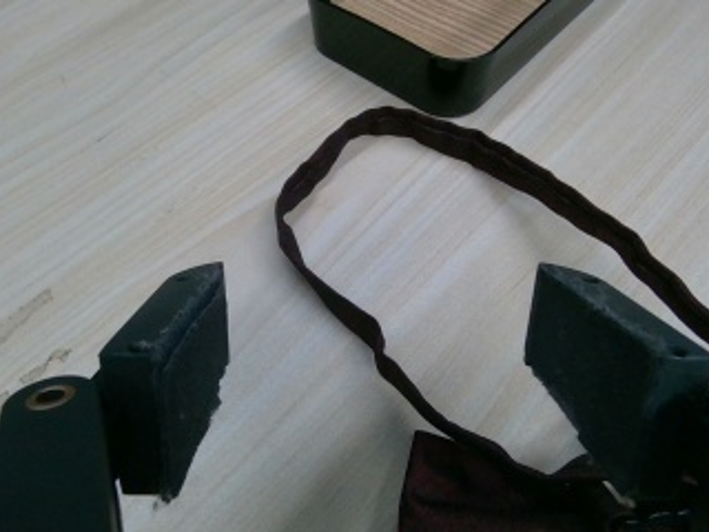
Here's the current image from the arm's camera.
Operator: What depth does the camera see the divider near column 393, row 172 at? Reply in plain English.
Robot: I don't see the divider anywhere in the frame.
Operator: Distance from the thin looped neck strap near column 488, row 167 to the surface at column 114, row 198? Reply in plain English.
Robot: They're about 0.155 m apart.
